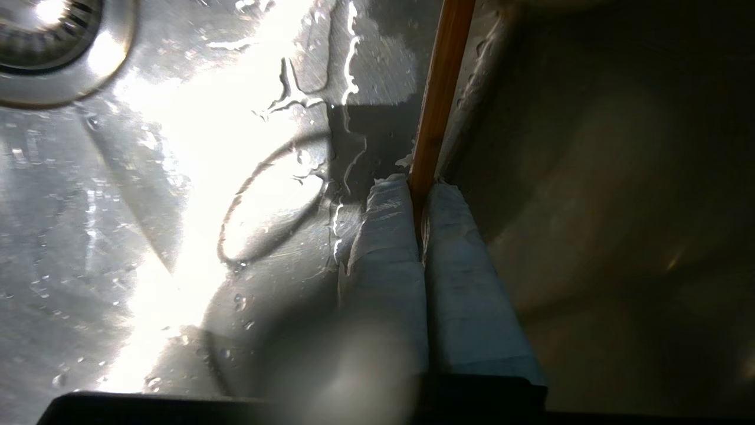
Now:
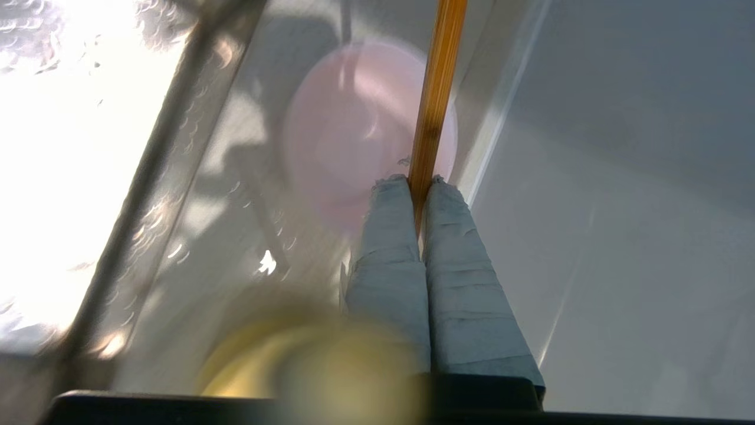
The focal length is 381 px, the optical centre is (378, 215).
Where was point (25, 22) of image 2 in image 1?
out of view
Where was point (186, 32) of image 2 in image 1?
out of view
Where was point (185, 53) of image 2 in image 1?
out of view
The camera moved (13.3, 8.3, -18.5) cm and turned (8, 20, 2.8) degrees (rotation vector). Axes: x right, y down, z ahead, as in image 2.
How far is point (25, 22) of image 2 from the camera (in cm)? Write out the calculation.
In image 1: out of view, so can't triangulate
Depth ≈ 33.7 cm
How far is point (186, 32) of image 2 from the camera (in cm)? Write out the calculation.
In image 1: out of view, so can't triangulate
Depth ≈ 39.8 cm
